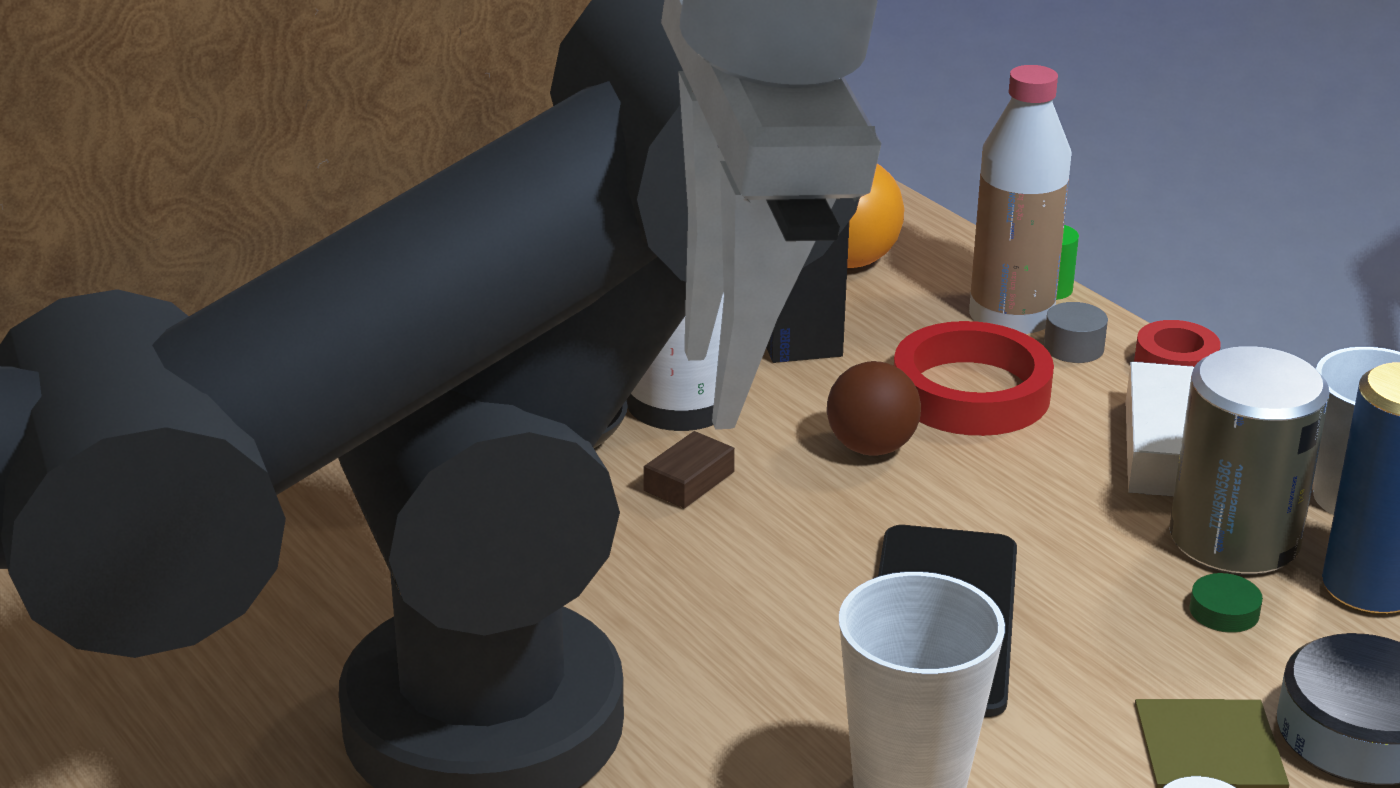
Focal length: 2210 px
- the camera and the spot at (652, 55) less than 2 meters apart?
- yes
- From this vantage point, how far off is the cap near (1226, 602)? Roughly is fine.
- approximately 1.2 meters
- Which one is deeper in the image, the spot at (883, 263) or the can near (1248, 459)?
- the spot at (883, 263)
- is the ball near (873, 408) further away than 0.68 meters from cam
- yes
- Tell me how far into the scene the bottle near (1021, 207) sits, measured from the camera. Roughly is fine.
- approximately 1.4 meters
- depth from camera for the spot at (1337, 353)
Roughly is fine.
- approximately 1.3 meters
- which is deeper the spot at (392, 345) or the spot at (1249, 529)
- the spot at (1249, 529)
